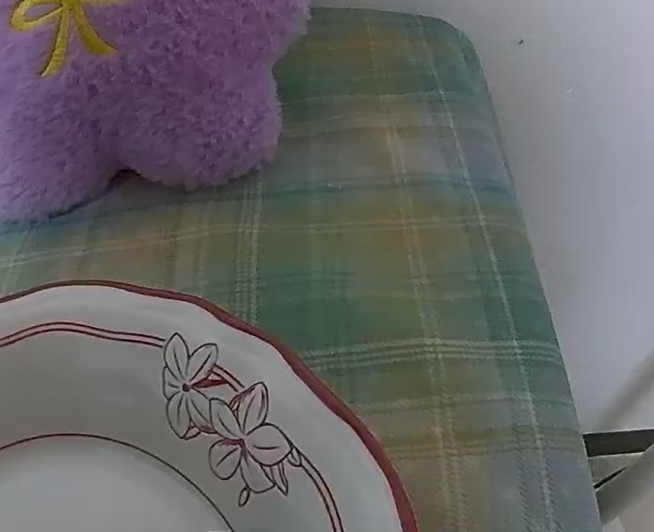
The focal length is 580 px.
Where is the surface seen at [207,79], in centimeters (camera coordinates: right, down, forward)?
(-3.8, -6.3, 18.3)

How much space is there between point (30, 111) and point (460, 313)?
154 millimetres

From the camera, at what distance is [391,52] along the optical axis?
0.267m

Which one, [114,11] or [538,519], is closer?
[538,519]

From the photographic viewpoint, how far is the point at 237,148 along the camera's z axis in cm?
19.7

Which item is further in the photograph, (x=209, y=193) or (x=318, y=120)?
(x=318, y=120)

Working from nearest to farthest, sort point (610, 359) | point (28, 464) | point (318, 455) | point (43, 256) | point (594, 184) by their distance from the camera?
point (318, 455) < point (28, 464) < point (43, 256) < point (594, 184) < point (610, 359)

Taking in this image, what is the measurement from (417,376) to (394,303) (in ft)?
0.081

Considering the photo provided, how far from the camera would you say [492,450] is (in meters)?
0.138

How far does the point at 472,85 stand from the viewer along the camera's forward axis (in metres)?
0.253

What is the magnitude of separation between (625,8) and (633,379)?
1.645 feet

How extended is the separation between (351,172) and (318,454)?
123 mm

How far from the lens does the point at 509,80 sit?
345 millimetres

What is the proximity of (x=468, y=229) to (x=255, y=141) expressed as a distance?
0.078 metres

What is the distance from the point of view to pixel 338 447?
0.350ft

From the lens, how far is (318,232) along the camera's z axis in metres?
0.189

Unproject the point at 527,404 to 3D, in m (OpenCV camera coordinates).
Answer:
(0.054, 0.035, 0.146)

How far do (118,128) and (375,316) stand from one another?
0.346 feet

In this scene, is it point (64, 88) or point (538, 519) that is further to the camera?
point (64, 88)

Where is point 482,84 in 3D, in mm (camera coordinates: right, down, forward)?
(74, -91, 267)

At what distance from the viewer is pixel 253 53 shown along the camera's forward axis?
19.2 centimetres

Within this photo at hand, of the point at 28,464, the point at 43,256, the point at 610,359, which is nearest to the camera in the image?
the point at 28,464

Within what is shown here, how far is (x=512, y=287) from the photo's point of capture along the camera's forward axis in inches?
6.77
